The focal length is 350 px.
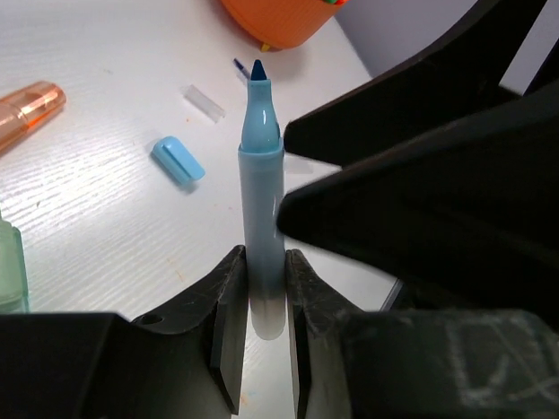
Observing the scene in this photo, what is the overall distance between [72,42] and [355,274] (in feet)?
1.15

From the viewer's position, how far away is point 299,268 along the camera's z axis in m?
0.12

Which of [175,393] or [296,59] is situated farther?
[296,59]

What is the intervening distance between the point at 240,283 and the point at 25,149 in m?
0.20

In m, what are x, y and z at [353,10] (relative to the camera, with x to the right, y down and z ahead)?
(0.132, -0.357, 0.629)

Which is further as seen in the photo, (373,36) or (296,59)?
(373,36)

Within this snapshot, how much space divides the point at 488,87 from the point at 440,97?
18 mm

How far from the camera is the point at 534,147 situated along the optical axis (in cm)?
7.4

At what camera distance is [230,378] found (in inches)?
3.83

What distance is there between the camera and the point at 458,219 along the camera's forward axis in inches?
3.37

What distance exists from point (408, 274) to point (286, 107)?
364 mm

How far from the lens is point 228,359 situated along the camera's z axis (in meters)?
0.09

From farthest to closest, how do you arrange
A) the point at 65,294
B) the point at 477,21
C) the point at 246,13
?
the point at 246,13, the point at 65,294, the point at 477,21

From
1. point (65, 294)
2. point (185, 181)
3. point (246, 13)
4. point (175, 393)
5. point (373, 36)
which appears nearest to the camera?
point (175, 393)

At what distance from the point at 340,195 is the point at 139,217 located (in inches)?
8.59

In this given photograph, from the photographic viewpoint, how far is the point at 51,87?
0.826ft

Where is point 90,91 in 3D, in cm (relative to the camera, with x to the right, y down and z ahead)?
(-15.1, -9.3, 27.9)

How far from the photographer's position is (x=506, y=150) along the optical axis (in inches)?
2.97

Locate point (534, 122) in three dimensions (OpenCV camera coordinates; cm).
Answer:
(5.3, -1.8, 7.2)

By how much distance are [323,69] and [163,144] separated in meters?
0.32

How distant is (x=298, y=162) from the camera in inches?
15.95

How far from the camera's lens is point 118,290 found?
24.2cm

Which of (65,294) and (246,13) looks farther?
(246,13)
